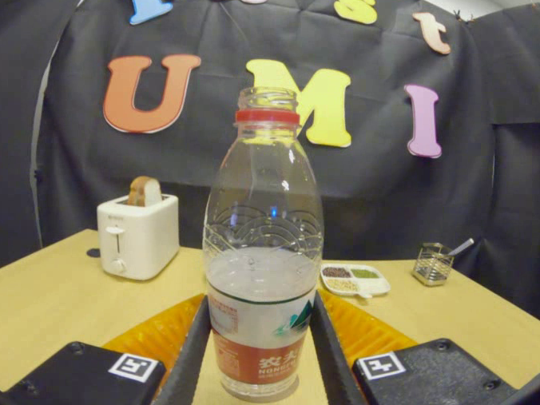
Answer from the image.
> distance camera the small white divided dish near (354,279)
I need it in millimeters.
560 millimeters
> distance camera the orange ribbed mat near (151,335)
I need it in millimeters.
90 millimeters
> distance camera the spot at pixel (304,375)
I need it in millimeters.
258 millimeters
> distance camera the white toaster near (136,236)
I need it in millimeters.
431 millimeters
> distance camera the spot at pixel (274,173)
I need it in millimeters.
104 millimeters
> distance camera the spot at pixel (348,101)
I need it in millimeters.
764 millimeters
